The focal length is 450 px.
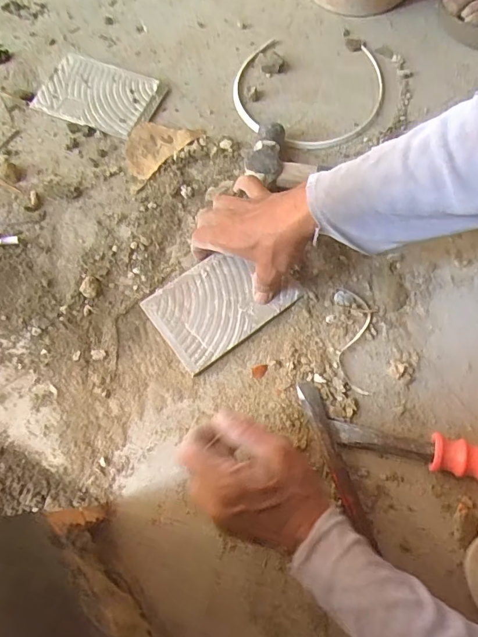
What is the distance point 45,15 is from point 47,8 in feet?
0.045

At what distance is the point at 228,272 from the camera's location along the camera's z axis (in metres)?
0.487

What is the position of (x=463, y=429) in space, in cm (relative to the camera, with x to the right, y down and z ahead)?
(21.9, 10.8, 43.8)

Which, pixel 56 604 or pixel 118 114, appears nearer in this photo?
pixel 56 604

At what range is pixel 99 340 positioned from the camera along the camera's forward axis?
0.467 m

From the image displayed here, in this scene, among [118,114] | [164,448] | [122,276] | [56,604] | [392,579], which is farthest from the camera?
[118,114]

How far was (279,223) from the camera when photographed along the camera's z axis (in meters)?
0.383

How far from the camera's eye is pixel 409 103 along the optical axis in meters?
0.576

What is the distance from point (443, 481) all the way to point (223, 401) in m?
0.221

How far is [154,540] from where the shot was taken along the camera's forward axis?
15.98 inches

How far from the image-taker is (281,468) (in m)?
0.336

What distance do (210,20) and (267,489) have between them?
1.979 feet

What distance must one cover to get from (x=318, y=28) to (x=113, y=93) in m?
0.294

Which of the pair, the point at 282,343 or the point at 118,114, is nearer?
the point at 282,343

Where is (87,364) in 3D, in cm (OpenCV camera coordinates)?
(-15.4, 4.7, 45.9)

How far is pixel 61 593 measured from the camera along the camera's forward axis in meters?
0.247

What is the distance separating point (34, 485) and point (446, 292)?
1.510 ft

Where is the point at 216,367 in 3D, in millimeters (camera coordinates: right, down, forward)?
(-23, 50, 461)

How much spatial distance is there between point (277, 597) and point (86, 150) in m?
0.520

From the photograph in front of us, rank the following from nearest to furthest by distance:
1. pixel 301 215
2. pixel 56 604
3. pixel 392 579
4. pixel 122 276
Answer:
pixel 56 604 → pixel 392 579 → pixel 301 215 → pixel 122 276

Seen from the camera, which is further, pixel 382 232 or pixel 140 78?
pixel 140 78

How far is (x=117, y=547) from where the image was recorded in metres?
0.403

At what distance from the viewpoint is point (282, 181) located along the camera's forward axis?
503 mm
